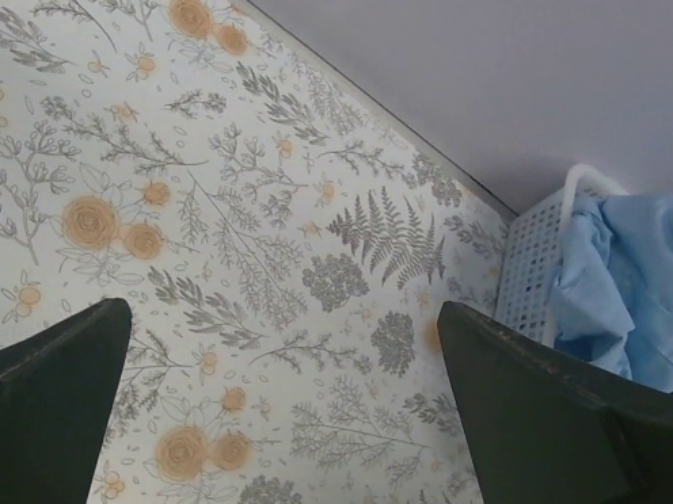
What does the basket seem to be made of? Plastic
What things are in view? A white basket holding blue fabric, a surface with a botanical print, a plain grey surface and two dark gripper fingers.
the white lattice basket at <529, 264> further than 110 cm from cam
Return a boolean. False
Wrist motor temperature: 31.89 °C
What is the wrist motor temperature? 31.89 °C
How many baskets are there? One
